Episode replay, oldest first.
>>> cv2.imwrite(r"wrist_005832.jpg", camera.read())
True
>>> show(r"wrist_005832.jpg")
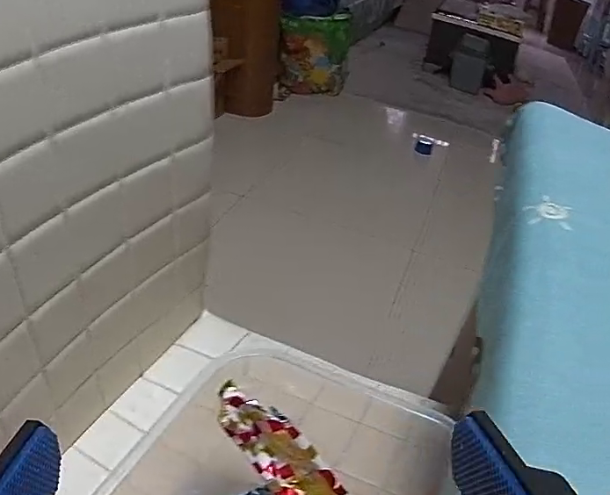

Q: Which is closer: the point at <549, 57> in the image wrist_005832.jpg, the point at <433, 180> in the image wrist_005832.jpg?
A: point at <433, 180> in the image wrist_005832.jpg
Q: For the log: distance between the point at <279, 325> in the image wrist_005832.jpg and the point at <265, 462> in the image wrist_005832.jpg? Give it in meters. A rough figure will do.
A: 0.9
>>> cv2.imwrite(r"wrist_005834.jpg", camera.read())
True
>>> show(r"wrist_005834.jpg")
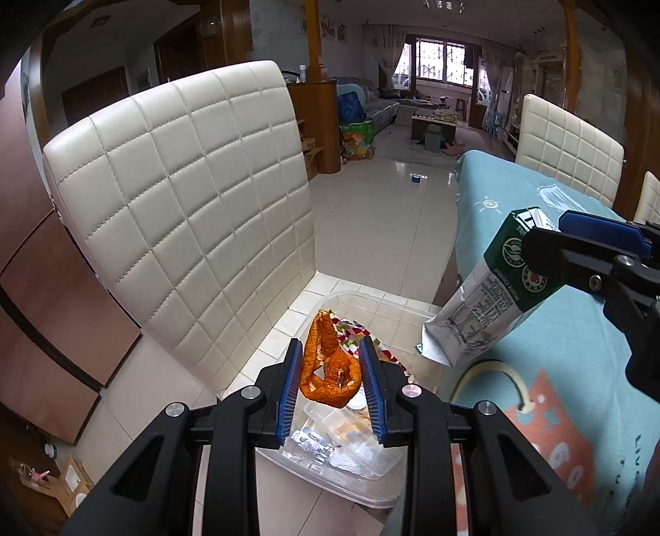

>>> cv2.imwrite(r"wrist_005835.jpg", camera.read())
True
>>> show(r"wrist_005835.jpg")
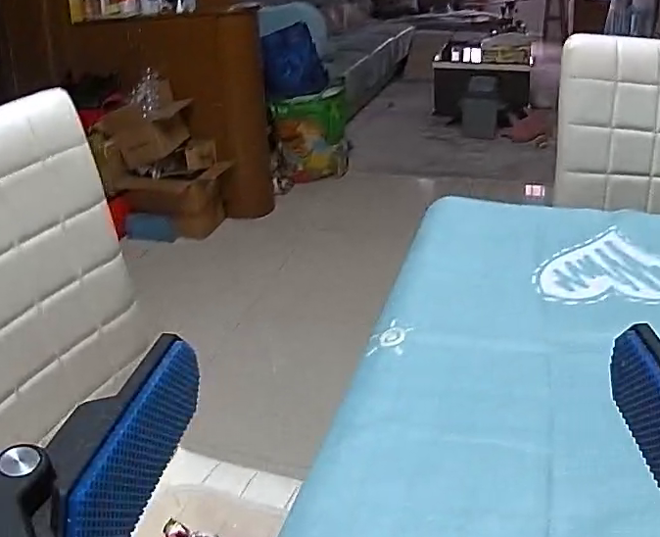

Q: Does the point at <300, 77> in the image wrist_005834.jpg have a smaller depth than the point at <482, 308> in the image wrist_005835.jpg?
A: No.
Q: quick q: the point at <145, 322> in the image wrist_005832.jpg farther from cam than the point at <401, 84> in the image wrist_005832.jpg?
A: No.
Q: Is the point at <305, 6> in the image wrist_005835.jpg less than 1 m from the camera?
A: No.
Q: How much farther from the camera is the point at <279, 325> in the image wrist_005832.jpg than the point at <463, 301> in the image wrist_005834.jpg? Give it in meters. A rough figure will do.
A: 1.2
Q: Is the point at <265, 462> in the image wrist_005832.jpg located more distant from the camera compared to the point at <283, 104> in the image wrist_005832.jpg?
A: No.
